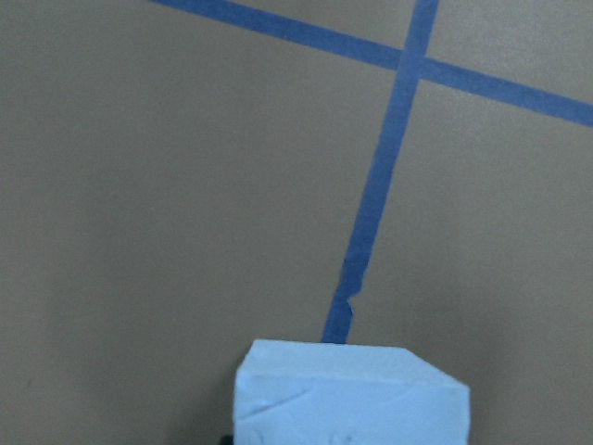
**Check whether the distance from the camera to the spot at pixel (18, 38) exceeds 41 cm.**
No

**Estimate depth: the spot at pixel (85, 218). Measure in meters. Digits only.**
0.170

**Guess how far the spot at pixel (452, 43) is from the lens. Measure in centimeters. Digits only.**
18.2

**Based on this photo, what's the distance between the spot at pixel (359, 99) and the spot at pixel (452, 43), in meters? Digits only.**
0.048

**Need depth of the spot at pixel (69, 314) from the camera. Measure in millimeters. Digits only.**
166

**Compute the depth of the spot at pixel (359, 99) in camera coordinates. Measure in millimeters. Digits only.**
178

